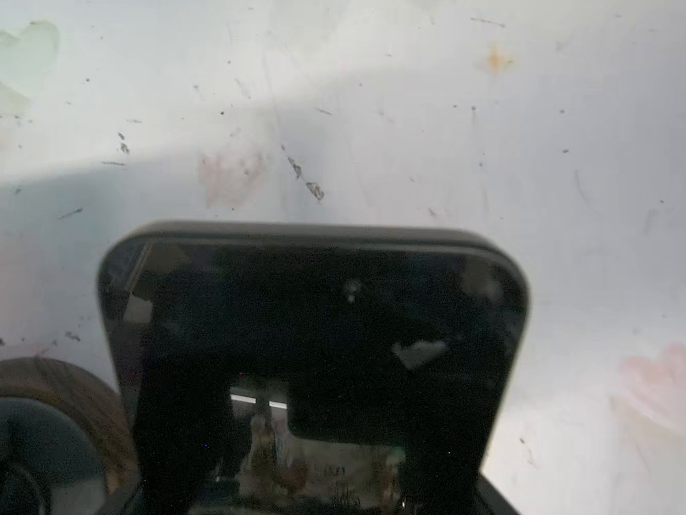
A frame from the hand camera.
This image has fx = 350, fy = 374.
Input: Please tell me the depth of the spot at pixel 64,116 as seen from the camera. Answer in a sentence.
Output: From the lens, the spot at pixel 64,116 is about 132 mm away.
Input: Guess how far the spot at pixel 157,93 is from the lens. Answer in a sentence.
Output: The z-distance from the camera to the spot at pixel 157,93 is 141 mm.
Input: What distance separates the spot at pixel 540,74 from the camera? Answer in a sentence.
Output: In camera coordinates, the spot at pixel 540,74 has a depth of 176 mm.
Input: the depth at the spot at pixel 1,95? Answer in a sentence.
Output: Judging by eye, the spot at pixel 1,95 is 128 mm from the camera.
Input: Could you estimate how far the spot at pixel 292,67 is from the camera? Answer in a sentence.
Output: From the lens, the spot at pixel 292,67 is about 154 mm away.
Input: Could you estimate how far the spot at pixel 114,225 is from the camera? Answer in a sentence.
Output: Measured from the camera, the spot at pixel 114,225 is 128 mm away.
